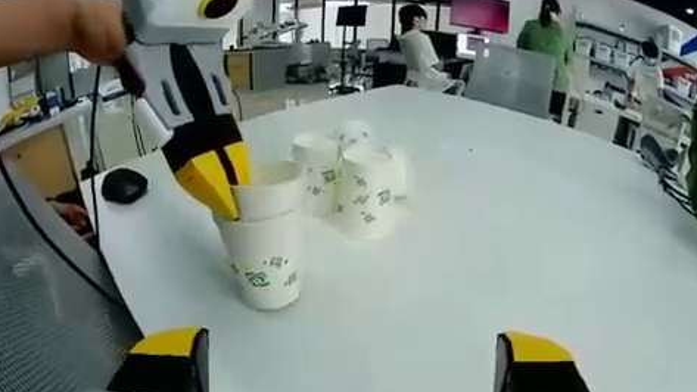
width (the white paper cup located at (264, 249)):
0.05 m
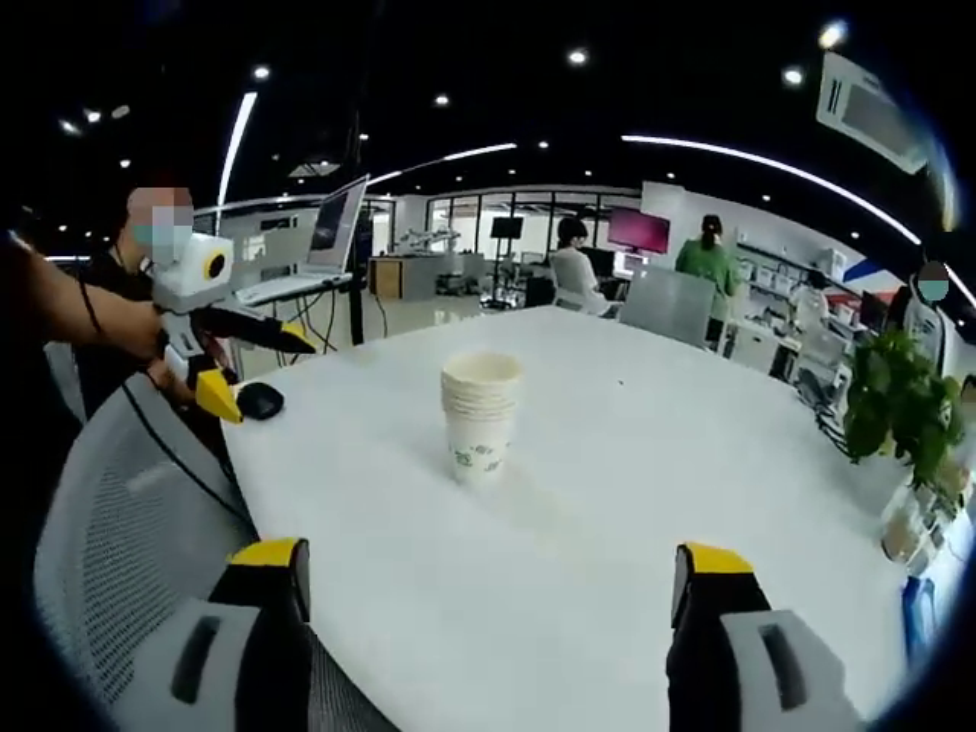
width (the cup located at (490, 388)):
0.06 m
